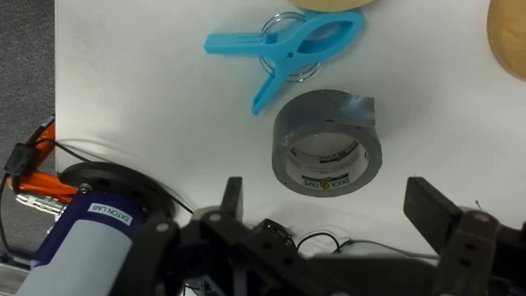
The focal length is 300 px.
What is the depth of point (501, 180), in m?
0.365
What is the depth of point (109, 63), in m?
0.280
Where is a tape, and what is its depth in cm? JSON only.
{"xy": [326, 146], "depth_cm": 33.7}
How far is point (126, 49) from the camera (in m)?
0.269
